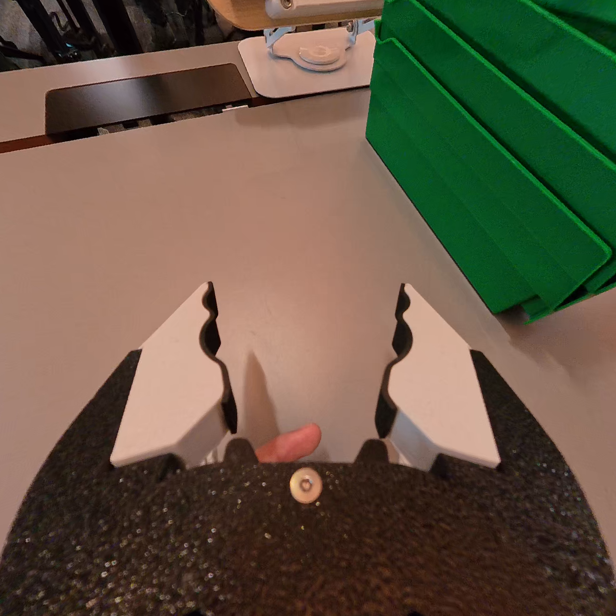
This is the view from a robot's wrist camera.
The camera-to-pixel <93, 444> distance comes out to 6 centimeters.
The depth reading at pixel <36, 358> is 20 centimeters.
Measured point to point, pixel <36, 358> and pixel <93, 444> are 22 centimeters apart.
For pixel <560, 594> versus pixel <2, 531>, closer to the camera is pixel <560, 594>.
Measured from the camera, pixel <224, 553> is 4 centimeters away.
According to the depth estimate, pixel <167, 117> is 34 centimeters from the camera.
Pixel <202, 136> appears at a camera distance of 32 centimeters.
